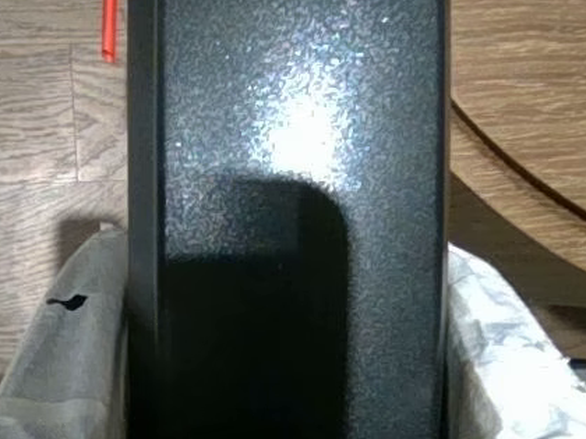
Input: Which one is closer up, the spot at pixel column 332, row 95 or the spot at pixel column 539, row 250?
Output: The spot at pixel column 332, row 95
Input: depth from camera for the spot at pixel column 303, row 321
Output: 11.1 centimeters
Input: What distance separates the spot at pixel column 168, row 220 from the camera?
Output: 11.0 centimeters
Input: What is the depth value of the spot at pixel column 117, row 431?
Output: 10.4 centimeters
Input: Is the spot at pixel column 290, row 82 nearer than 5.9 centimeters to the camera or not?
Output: No
